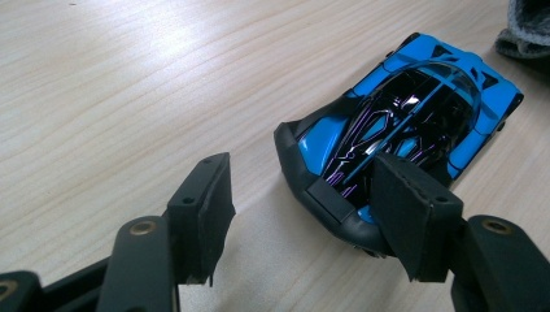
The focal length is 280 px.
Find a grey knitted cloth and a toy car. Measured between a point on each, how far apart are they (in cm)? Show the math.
Grey knitted cloth: at (518, 48), depth ≈ 18.6 cm
Toy car: at (427, 108), depth ≈ 12.6 cm
Gap in the image plane ≈ 10.6 cm
Depth gap = 18.6 − 12.6 = 6.0 cm
Distance = √(gap in the image plane² + depth gap²) = √(10.6² + 6.0²) = 12.2 cm
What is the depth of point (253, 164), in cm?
14.3
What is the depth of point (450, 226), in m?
0.067
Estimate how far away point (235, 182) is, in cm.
13.8
